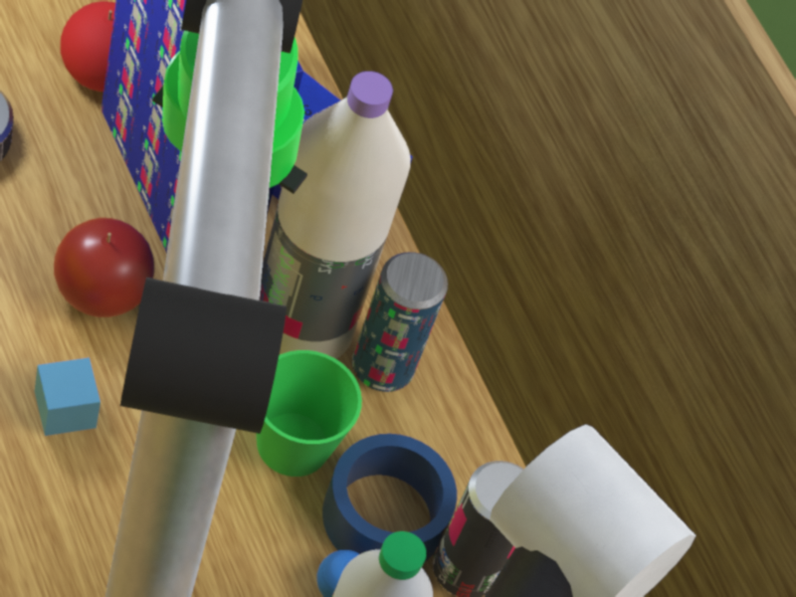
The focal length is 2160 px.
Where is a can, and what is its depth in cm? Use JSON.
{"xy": [475, 535], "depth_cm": 159.7}
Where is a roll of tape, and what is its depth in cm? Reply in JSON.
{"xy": [398, 465], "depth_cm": 171.0}
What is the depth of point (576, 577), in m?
1.245
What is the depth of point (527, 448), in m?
2.460
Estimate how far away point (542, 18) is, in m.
2.181
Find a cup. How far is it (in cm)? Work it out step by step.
Pixel: (307, 412)
Edges: (292, 476), (328, 355)
Apparent size = √((328 − 292)² + (476 − 355)²) = 126 px
Physical size ≈ 10.0 cm
Distance from the camera = focal length × physical size ÷ apparent size = 2160 × 10.0 ÷ 126 = 171.4 cm
